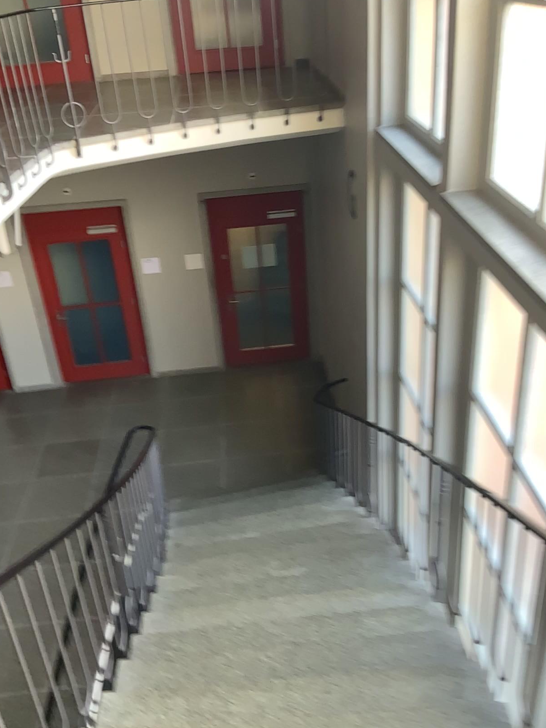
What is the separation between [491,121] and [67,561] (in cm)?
277

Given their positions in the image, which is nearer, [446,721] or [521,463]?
[446,721]

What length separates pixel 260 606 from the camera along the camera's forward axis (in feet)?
13.3

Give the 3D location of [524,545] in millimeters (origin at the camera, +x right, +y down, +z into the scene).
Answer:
(893, 642, 2584)

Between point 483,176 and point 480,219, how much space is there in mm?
424

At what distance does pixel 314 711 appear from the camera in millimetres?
2889

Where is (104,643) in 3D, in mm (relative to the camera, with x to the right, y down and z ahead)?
(-725, 1203, 3181)

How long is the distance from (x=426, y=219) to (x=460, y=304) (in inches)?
22.7

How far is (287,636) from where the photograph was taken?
143 inches

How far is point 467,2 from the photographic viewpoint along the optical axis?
3.26m

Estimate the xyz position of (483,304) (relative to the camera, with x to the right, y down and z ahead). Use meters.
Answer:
(1.10, -0.31, 3.76)

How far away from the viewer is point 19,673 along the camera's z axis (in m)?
2.26

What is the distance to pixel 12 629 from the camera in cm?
224

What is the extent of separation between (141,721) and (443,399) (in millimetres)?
2431

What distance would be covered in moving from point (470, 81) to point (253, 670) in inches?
114

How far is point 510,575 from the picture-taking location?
2.62m

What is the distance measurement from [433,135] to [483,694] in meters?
3.12

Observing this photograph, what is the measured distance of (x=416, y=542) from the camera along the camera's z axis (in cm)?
455

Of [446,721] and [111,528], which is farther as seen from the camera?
[111,528]

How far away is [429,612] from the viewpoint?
12.3 feet
